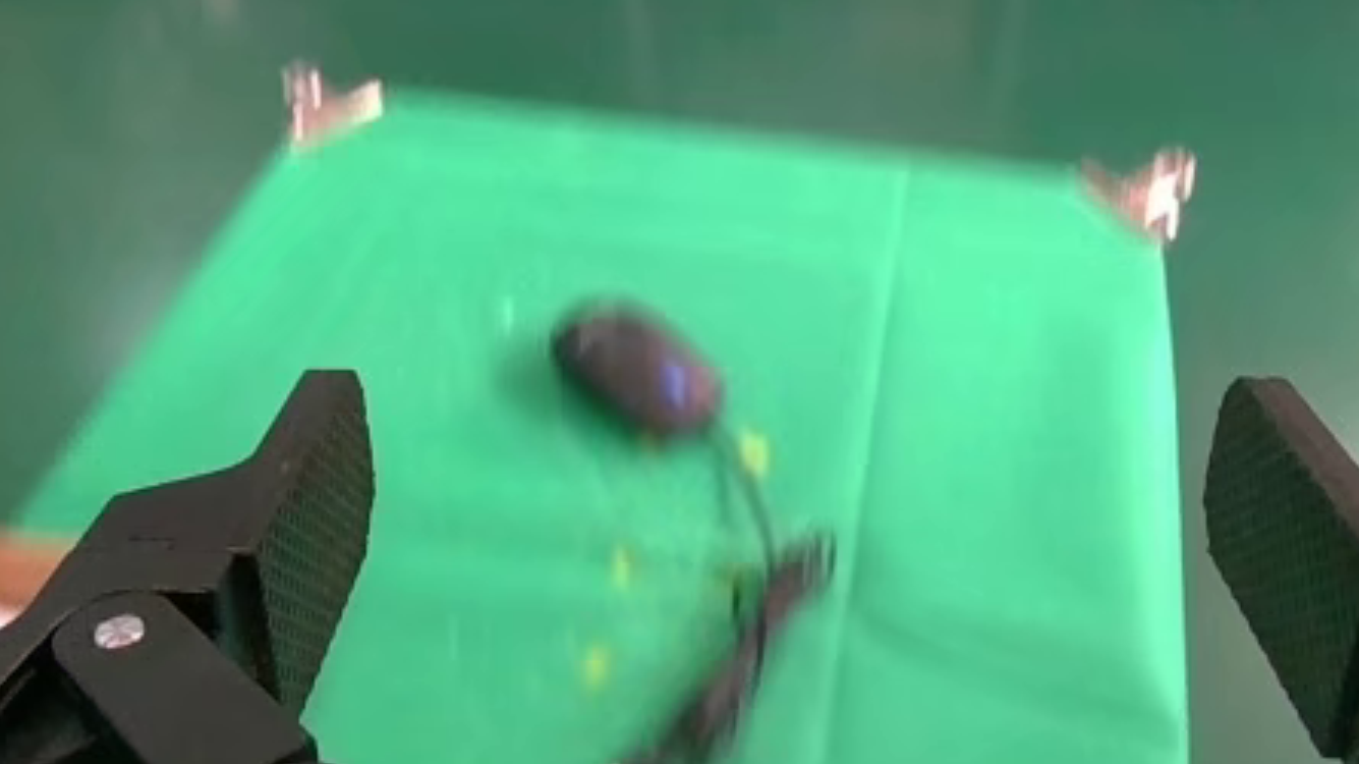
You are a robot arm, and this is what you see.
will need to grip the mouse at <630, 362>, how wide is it 5.4 centimetres.
